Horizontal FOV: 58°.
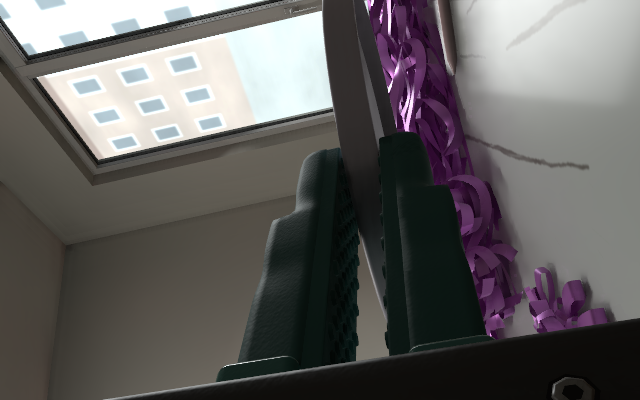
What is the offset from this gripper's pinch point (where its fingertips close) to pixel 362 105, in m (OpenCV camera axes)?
(-0.002, -0.016, -0.011)

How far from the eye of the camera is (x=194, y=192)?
375.1 centimetres

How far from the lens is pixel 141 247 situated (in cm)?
388.5

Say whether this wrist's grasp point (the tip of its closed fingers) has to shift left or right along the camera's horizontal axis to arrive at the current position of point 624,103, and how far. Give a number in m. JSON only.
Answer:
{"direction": "right", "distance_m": 0.117}

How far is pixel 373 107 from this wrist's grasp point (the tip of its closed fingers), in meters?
0.085

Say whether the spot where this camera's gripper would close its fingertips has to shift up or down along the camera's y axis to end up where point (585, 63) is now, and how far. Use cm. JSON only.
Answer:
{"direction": "up", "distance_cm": 5.8}

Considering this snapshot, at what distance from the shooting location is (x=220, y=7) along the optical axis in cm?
470.4

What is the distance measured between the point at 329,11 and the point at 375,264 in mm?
69

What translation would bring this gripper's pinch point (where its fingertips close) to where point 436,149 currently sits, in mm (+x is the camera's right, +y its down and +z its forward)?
(110, -47, 460)

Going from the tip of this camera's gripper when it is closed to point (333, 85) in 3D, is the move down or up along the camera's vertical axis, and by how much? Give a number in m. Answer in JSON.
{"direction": "up", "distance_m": 0.022}

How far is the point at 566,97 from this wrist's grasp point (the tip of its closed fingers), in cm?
19.8

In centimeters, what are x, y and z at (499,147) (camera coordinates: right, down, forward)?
(13.8, -4.0, 44.6)

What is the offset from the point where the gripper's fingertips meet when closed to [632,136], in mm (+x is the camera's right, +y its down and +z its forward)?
(121, -20, 95)

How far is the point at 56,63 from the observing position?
287.8cm

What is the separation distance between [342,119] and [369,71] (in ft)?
0.357

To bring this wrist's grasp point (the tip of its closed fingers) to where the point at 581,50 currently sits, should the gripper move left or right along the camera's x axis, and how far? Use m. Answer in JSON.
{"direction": "right", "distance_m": 0.112}

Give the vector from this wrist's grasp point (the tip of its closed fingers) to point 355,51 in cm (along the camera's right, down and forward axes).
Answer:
(-0.4, -3.1, -0.6)

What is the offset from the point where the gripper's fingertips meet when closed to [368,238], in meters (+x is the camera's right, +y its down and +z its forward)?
(-0.001, 0.016, -0.008)

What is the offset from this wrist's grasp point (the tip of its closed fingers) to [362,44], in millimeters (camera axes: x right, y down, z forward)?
(4, -56, 81)
